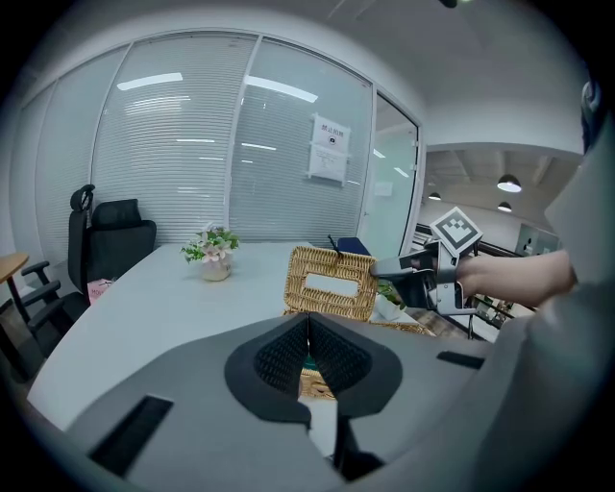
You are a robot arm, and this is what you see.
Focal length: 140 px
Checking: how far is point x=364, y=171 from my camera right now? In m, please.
Point x=364, y=171 sits about 1.179 meters away.

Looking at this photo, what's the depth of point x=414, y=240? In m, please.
It's about 1.934 meters away.

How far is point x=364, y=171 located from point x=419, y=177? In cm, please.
That's roughly 100.2 centimeters.

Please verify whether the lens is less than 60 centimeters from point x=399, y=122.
no

